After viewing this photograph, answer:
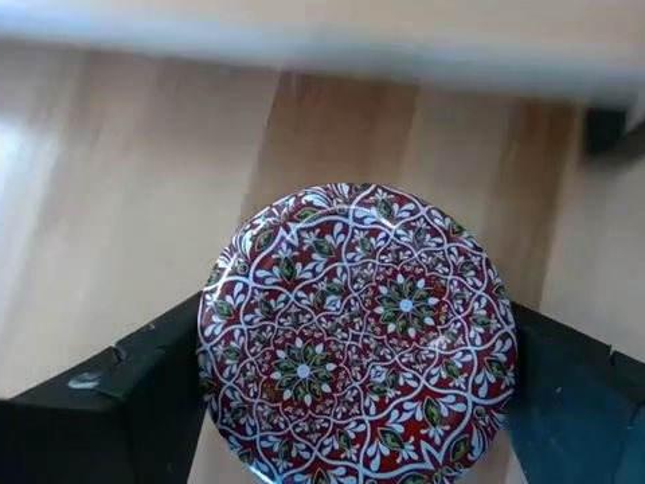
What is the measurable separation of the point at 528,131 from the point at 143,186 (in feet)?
0.38

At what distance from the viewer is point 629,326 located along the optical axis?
0.11 metres

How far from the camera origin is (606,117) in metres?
0.12

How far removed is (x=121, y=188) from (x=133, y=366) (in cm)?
8.4

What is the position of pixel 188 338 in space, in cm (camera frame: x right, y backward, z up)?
(-2.6, -8.3, -1.8)

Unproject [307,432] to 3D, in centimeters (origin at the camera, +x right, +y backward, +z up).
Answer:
(-0.3, -7.5, -3.3)

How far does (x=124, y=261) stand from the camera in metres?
0.13

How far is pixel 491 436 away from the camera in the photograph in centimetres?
7.8

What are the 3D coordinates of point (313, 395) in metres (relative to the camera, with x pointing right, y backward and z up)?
(-0.002, -0.077, -0.027)

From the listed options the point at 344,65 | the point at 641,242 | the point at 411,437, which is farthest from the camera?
the point at 344,65

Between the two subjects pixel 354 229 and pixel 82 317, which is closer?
pixel 354 229

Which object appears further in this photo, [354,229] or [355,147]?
[355,147]

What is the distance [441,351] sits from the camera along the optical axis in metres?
0.08

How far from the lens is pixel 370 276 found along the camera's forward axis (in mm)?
83

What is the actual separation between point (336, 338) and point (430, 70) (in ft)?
0.29

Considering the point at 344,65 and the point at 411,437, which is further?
the point at 344,65

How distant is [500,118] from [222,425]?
10.6 cm

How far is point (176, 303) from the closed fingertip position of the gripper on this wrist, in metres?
0.05

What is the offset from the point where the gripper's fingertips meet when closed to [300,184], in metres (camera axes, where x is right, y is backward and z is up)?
(-0.013, -0.018, 0.037)

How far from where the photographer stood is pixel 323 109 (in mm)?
131

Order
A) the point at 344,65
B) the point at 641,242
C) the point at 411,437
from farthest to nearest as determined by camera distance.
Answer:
the point at 344,65
the point at 641,242
the point at 411,437

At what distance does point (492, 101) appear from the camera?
125 mm

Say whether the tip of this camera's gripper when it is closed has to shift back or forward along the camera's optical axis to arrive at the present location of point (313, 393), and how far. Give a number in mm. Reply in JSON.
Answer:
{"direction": "back", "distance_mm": 32}

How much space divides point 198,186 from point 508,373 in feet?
0.32

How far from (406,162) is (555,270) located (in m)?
0.05

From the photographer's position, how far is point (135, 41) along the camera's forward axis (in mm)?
146

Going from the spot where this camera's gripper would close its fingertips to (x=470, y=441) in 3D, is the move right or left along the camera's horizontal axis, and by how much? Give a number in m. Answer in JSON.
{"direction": "right", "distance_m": 0.019}
